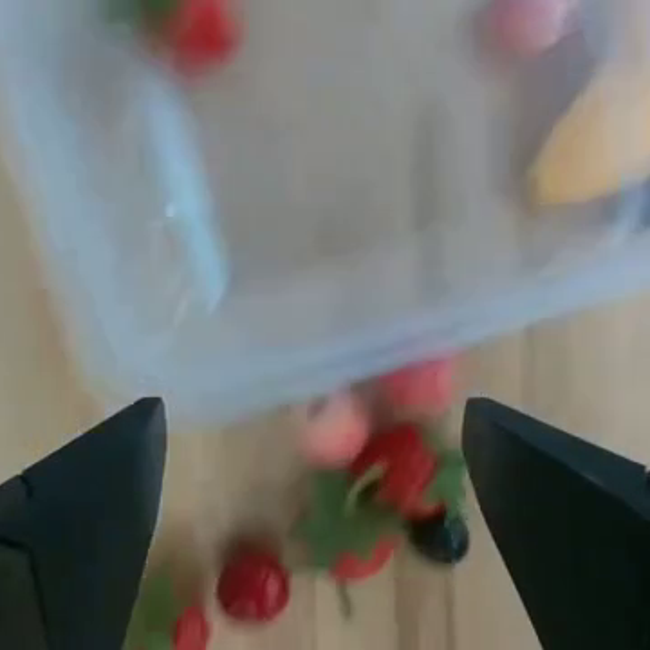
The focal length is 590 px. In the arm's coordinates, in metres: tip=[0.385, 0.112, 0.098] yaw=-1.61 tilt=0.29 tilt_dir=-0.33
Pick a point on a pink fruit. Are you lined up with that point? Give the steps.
Pink fruit: at (336, 421)
Going straight down, the gripper lands at: (279, 352)
Offset right in the picture ≈ 0.018 m
Offset up in the picture ≈ -0.021 m
Picture right, in the arm's axes = (cos(yaw), sin(yaw)) = (cos(-1.61), sin(-1.61)) = (-0.039, -0.999)
Picture up, in the arm's axes = (-sin(yaw), cos(yaw)) = (0.999, -0.039)
Move = offset right × picture right + offset up × picture up = 0.018 × (-0.039, -0.999) + (-0.021) × (0.999, -0.039) = (-0.022, -0.017) m
Target = tip + move = (0.385, 0.112) + (-0.022, -0.017) = (0.363, 0.095) m
Length of the move = √((-0.022)² + (-0.017)²) = 0.028 m
Lined up (within 0.02 m)? 0.028 ≥ 0.02, so no
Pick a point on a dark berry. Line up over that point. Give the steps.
Dark berry: at (441, 535)
Going straight down, the gripper lands at: (279, 352)
Offset right in the picture ≈ 0.058 m
Offset up in the picture ≈ -0.064 m
Picture right, in the arm's axes = (cos(yaw), sin(yaw)) = (cos(-1.61), sin(-1.61)) = (-0.039, -0.999)
Picture up, in the arm's axes = (-sin(yaw), cos(yaw)) = (0.999, -0.039)
Move = offset right × picture right + offset up × picture up = 0.058 × (-0.039, -0.999) + (-0.064) × (0.999, -0.039) = (-0.066, -0.055) m
Target = tip + move = (0.385, 0.112) + (-0.066, -0.055) = (0.319, 0.057) m
Length of the move = √((-0.066)² + (-0.055)²) = 0.086 m
Lined up to begin with (within 0.02 m)? 0.086 ≥ 0.02, so no
